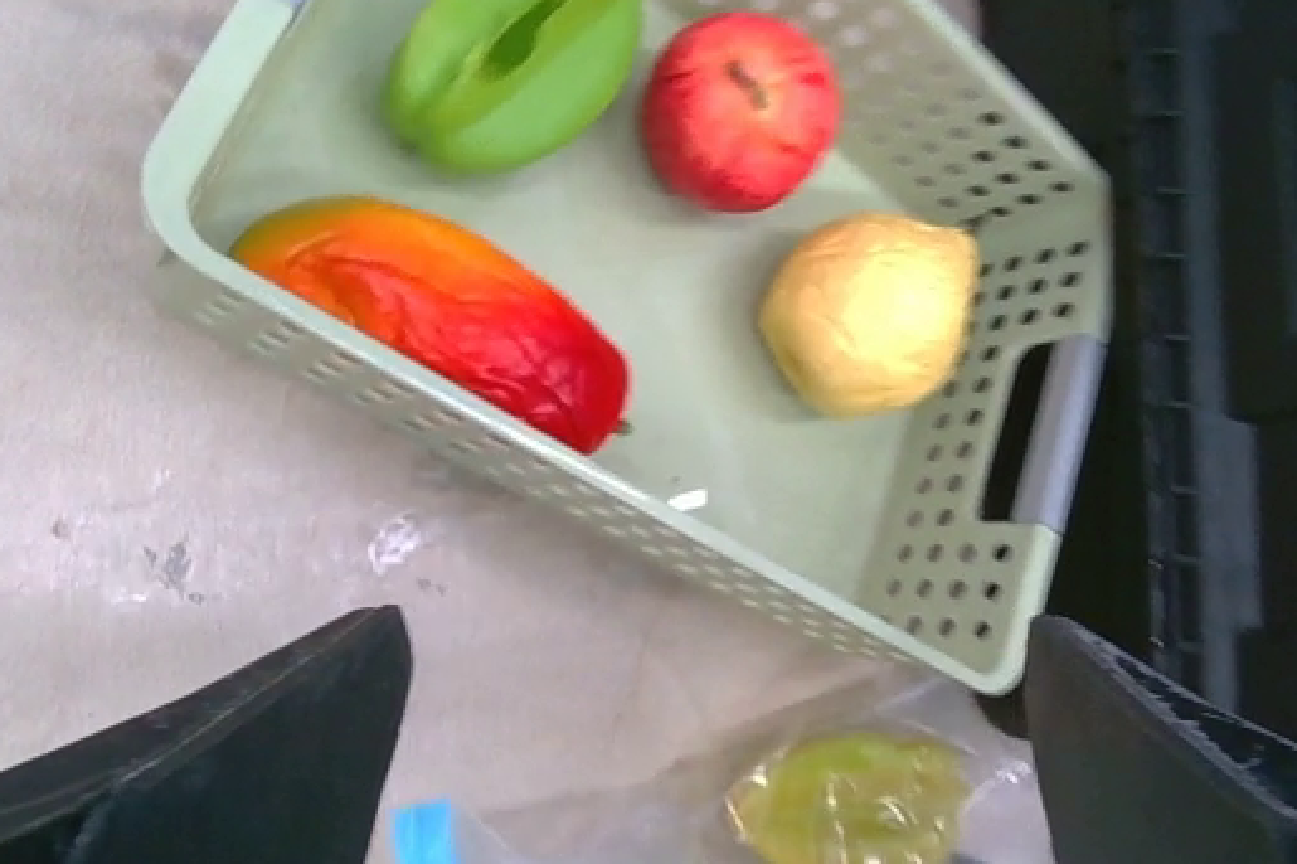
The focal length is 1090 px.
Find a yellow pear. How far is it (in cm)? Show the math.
Location: (867, 301)
Edge pixels: (845, 416), (882, 216)
Span in pixels = sqrt((882 - 845)**2 + (416 - 216)**2) = 203 px
Real span ~ 7.2 cm
Depth = focal length * real span / span in pixels = 1090 * 7.2 / 203 = 38.7 cm
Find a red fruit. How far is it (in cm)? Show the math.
Location: (741, 104)
Edge pixels: (695, 199), (784, 21)
Span in pixels = sqrt((784 - 695)**2 + (199 - 21)**2) = 199 px
Real span ~ 6.5 cm
Depth = focal length * real span / span in pixels = 1090 * 6.5 / 199 = 35.6 cm
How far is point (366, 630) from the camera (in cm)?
13.2
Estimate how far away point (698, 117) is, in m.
0.350
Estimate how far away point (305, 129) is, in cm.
32.0
